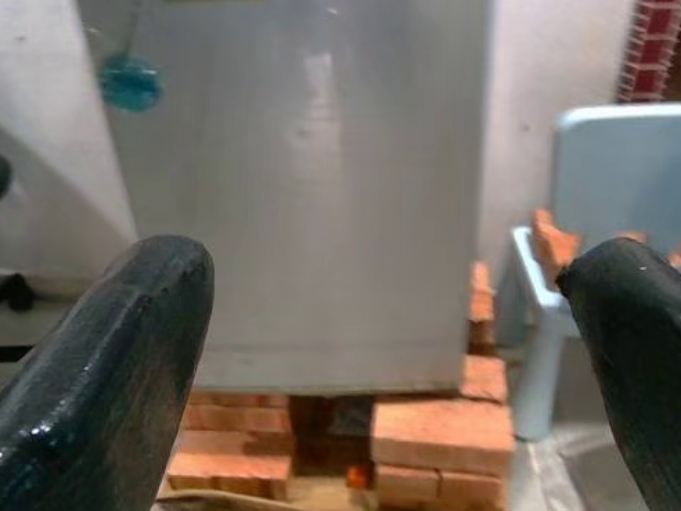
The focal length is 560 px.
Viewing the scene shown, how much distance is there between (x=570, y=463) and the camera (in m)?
1.028

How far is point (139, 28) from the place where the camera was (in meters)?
0.584

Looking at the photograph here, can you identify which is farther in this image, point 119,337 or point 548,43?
point 548,43

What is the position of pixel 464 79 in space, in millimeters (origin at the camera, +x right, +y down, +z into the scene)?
(136, -194, 611)

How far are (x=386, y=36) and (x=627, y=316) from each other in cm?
55.2

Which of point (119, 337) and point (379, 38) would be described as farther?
point (379, 38)

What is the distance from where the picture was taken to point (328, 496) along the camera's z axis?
0.979 metres

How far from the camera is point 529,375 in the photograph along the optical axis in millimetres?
1015

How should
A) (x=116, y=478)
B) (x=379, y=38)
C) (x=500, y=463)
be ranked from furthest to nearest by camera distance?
1. (x=500, y=463)
2. (x=379, y=38)
3. (x=116, y=478)

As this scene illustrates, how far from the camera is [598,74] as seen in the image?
1.001 metres

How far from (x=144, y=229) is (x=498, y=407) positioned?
23.23 inches

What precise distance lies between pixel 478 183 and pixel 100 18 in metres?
0.460

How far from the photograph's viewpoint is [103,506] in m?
0.066

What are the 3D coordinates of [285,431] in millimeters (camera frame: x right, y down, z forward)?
(-95, 308, 1004)

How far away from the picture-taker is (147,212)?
0.711 metres

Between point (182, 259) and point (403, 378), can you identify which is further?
point (403, 378)

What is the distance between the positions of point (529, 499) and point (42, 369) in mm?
1067

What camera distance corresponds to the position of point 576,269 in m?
0.101

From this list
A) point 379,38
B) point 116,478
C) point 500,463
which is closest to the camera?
point 116,478

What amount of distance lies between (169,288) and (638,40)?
1079 mm

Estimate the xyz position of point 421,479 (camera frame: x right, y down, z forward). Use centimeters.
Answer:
(12.6, 34.8, 88.8)

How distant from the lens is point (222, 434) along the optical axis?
1.012 m
